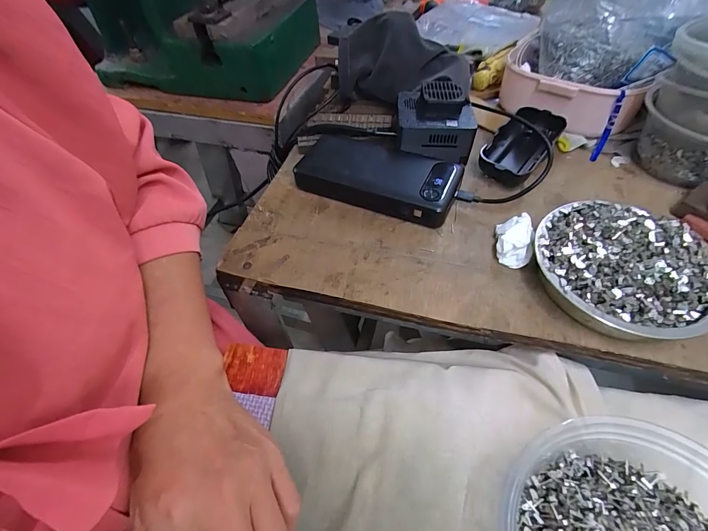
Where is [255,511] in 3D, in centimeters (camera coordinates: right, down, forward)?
(-4.9, 12.1, 17.4)

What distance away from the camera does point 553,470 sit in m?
0.200

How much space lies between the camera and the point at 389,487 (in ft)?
0.723

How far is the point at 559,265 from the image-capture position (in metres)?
0.253

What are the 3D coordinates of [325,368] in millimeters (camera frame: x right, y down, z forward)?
(-23, 81, 279)

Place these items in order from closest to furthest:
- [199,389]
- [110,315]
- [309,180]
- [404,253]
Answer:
[110,315]
[199,389]
[404,253]
[309,180]

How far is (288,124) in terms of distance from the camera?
560 mm

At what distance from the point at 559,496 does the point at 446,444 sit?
6.6cm

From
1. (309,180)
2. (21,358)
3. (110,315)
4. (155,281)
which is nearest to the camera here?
(21,358)

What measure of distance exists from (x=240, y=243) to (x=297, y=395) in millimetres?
145

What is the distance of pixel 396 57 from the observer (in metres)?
0.386

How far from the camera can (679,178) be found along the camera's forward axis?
0.325m

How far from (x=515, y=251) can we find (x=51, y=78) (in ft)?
1.020

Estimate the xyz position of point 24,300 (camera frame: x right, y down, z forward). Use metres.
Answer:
(-0.137, 0.015, 0.147)

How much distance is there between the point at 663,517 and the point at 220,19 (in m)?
0.663

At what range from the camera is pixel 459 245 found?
307mm

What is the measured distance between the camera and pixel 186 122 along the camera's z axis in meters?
0.580

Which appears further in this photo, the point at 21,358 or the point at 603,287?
the point at 603,287

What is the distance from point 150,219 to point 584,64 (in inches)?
16.85

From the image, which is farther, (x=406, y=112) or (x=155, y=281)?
(x=406, y=112)

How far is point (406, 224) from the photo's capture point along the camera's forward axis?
1.068ft

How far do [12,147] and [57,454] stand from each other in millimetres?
136

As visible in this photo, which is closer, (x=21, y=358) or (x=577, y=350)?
(x=21, y=358)
